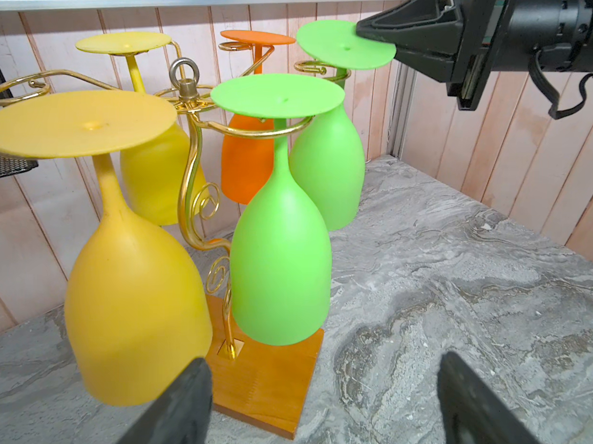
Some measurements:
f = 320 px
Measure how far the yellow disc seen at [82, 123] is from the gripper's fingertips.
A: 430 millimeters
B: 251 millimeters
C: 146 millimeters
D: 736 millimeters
C
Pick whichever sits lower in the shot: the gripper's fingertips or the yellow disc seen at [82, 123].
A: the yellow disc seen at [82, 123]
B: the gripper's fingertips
B
